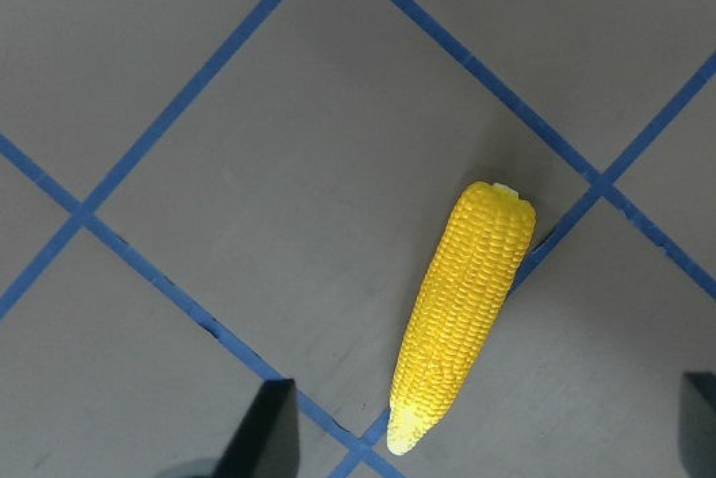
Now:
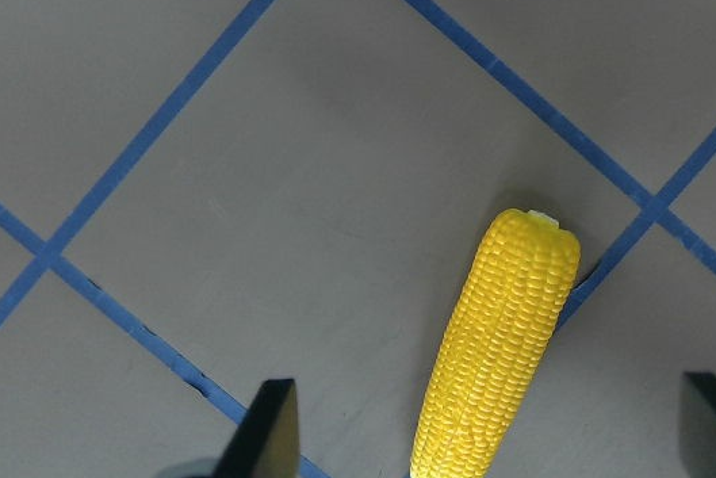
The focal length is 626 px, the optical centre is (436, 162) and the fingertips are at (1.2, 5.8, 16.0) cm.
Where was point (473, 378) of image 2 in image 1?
[443, 320]
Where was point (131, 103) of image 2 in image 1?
[157, 86]
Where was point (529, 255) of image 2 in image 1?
[492, 218]
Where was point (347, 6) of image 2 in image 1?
[344, 7]
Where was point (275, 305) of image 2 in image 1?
[277, 260]
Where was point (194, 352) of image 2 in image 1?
[207, 300]
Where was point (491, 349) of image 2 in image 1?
[458, 296]
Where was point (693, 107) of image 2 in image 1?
[636, 99]
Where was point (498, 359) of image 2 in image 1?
[464, 305]
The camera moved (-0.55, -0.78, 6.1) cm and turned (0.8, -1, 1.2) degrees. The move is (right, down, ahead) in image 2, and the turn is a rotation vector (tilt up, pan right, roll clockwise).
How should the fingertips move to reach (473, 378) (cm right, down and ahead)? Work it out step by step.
Match in image 1: (443, 320)
Lens distortion: small
Without the rotation = (443, 320) rotated by (-0.8, 1, -1.2) degrees = (457, 329)
Shift in y = 329 − 378 = -49 px
Pixels from centre = 329 − 162 = 167 px
Depth = (focal length × move down − pixels from centre × move ahead) / shift = (626 × (-0.78) − 167 × 6.1) / (-49) = (-488.28 − 1018.7) / (-49) = -1506.98 / (-49) = 30.8 cm
Right of the camera = (x − centre x) × depth / focal length = (473 − 436) × 30.8 / 626 = 1.8 cm
Down from the camera = (y − centre y) × depth / focal length = (378 − 162) × 30.8 / 626 = 10.6 cm
From the fingertips = (right, down, depth) − fingertips = (1.8, 10.6, 30.8) − (1.2, 5.8, 16.0) = (0.6, 4.8, 14.8) cm
If I closed now, would that point be between the fingertips? no
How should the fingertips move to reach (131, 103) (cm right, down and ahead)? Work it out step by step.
Match in image 1: (157, 86)
Lens distortion: small
Without the rotation = (157, 86) rotated by (-0.8, 1, -1.2) degrees = (169, 101)
Shift in x = 169 − 131 = 38 px
Pixels from centre = 169 − 436 = -267 px
Depth = (focal length × move right − pixels from centre × move ahead) / shift = (626 × (-0.55) − (-267) × 6.1) / 38 = (-344.3 − (-1628.7)) / 38 = 1284.4 / 38 = 33.8 cm
Right of the camera = (x − centre x) × depth / focal length = (131 − 436) × 33.8 / 626 = -16.5 cm
Down from the camera = (y − centre y) × depth / focal length = (103 − 162) × 33.8 / 626 = -3.2 cm
From the fingertips = (right, down, depth) − fingertips = (-16.5, -3.2, 33.8) − (1.2, 5.8, 16.0) = (-17.7, -9.0, 17.8) cm
If I closed now, would that point be between the fingertips? no
